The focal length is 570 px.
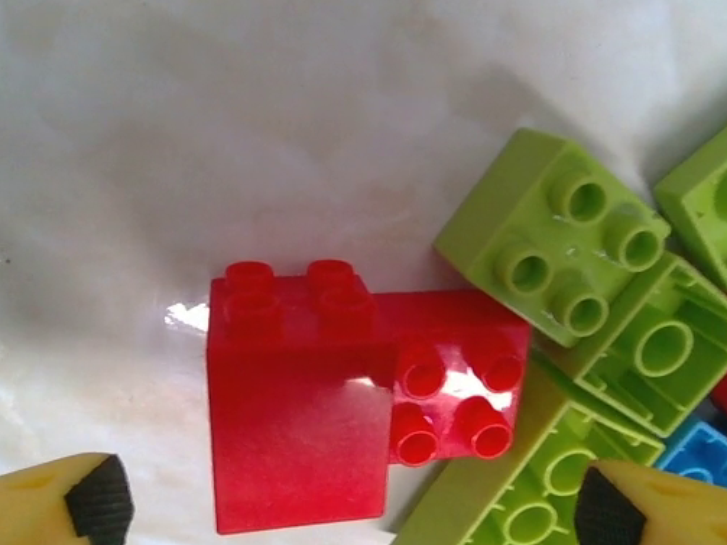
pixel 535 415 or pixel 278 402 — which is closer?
pixel 278 402

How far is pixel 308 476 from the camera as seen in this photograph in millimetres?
105

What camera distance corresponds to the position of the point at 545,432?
122 millimetres

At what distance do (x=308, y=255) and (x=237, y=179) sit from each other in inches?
0.83

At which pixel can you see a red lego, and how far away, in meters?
[305,417], 0.100 meters

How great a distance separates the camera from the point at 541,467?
0.129m

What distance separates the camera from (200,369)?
4.79 inches

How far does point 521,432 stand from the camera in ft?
0.413

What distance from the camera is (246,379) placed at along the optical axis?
0.095m

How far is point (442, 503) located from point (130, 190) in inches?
4.01

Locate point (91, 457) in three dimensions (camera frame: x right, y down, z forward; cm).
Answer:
(-4.2, 2.9, 8.6)

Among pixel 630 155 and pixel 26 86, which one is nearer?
pixel 26 86

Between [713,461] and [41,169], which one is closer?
[41,169]

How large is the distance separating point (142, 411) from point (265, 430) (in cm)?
3.8

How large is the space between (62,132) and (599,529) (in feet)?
0.366

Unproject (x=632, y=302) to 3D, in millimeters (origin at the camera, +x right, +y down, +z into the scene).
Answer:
(54, 6, 115)

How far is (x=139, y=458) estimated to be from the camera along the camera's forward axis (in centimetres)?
12.6

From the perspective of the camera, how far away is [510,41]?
4.39 inches
